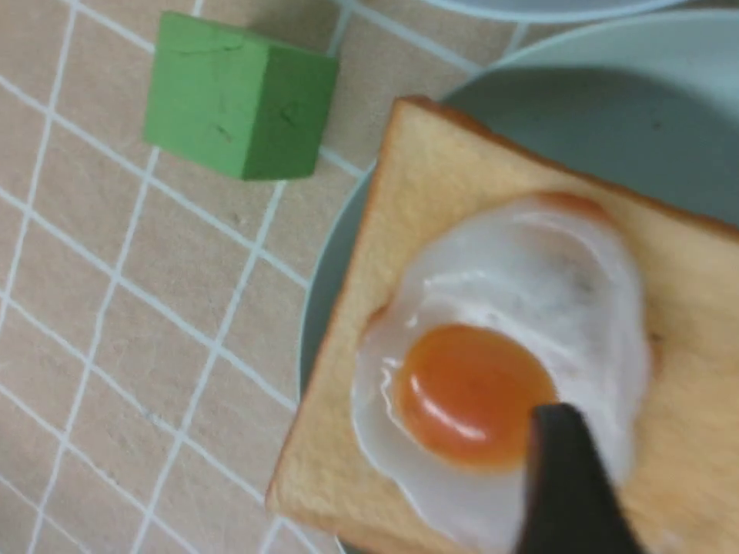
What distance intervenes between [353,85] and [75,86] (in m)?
0.111

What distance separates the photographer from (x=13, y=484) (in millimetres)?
308

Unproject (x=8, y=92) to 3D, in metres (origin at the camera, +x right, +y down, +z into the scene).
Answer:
(-0.134, -0.068, 0.267)

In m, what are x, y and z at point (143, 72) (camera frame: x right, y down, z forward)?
(-0.074, -0.067, 0.236)

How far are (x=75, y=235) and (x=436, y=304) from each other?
16.1cm

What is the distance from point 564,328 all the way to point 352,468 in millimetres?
70

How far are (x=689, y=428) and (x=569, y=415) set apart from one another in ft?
0.221

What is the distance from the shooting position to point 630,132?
0.168 meters

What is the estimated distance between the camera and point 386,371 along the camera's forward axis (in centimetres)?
17.3

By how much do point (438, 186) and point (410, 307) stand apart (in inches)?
1.17

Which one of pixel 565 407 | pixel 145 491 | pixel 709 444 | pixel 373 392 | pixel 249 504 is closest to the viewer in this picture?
pixel 565 407

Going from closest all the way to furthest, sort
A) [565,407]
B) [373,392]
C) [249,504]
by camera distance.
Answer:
1. [565,407]
2. [373,392]
3. [249,504]

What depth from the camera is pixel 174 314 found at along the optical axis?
0.816 feet

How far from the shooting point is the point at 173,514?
266mm

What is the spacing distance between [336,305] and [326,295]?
2.1 centimetres

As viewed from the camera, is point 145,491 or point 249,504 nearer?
point 249,504

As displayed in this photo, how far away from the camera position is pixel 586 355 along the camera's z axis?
15.1 cm

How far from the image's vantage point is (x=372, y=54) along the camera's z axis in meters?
0.197

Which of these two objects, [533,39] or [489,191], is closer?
[489,191]

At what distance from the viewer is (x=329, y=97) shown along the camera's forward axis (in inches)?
8.04

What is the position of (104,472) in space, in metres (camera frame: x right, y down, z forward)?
(-0.105, 0.077, 0.280)

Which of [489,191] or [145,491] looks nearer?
[489,191]

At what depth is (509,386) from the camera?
0.156m
